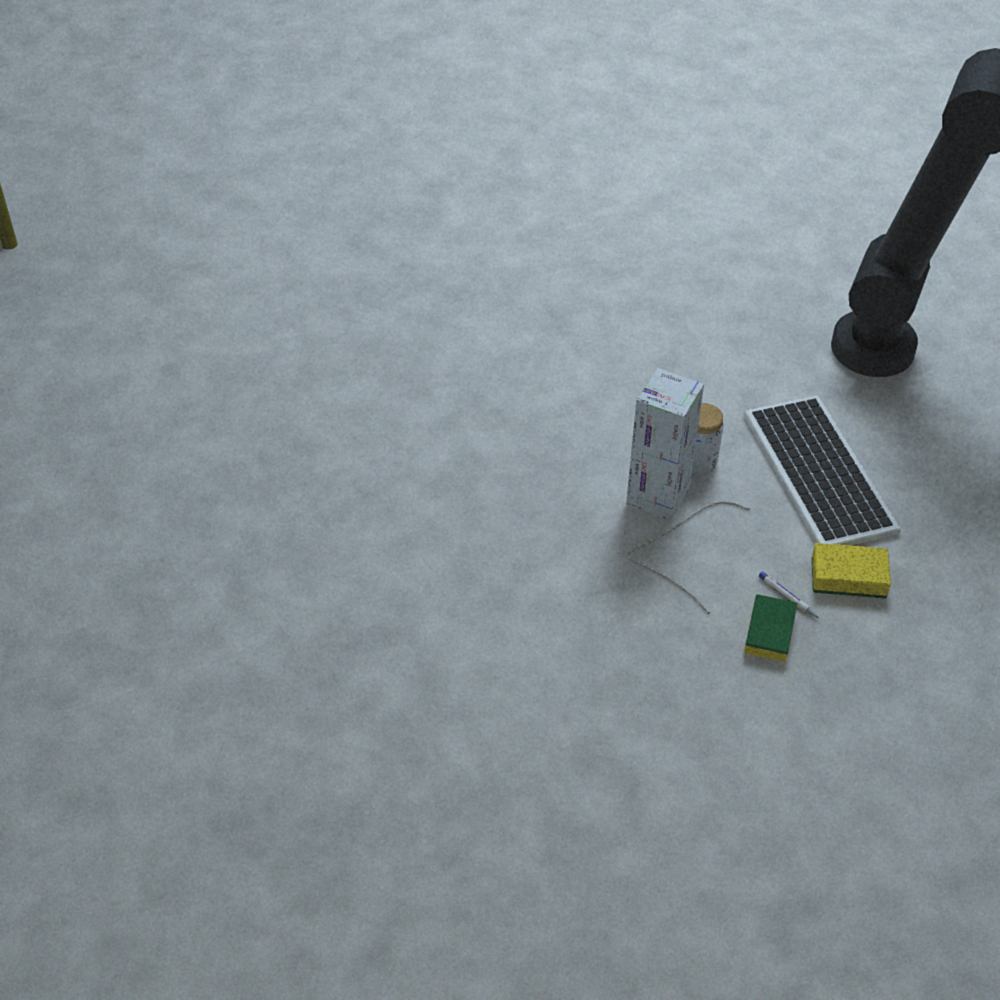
Next: overall length of the sponge @ (851, 570).
Answer: 0.4 feet.
I'd like to know the width of the box @ (664, 443).
Answer: 0.3 feet.
What's the camera depth reading for the pen @ (786, 593)?
Answer: 7.4 feet.
